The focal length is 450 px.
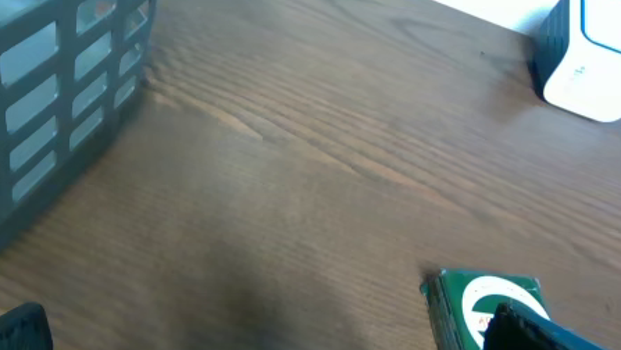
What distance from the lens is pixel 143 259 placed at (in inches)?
9.20

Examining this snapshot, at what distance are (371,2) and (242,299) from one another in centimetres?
40.2

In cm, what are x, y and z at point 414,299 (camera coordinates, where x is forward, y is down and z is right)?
(27.5, 7.4, 6.1)

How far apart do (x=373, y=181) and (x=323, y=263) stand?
0.277 ft

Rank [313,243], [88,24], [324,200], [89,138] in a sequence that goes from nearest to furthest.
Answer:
1. [88,24]
2. [89,138]
3. [313,243]
4. [324,200]

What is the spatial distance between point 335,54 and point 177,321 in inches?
11.36

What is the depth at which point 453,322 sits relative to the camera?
247 mm

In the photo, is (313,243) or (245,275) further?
(313,243)

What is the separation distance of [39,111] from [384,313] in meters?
0.20

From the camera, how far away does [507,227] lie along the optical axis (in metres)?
0.34

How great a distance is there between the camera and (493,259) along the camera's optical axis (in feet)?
1.04

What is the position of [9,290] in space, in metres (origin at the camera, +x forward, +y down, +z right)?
(0.200, 0.055, -0.143)

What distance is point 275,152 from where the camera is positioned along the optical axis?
12.46 inches

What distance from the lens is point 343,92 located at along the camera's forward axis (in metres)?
0.39

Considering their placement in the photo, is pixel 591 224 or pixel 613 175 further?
pixel 613 175

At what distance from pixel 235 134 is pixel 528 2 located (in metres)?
0.44

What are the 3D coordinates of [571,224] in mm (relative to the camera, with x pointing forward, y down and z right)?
(370, 38, 201)

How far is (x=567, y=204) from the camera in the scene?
38.4 cm

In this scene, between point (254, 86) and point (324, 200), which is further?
point (254, 86)

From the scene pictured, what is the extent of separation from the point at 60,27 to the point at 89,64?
0.05m

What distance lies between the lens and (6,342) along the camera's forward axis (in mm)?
78

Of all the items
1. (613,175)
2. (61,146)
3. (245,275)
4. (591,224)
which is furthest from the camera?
(613,175)

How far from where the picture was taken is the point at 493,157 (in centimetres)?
39.6
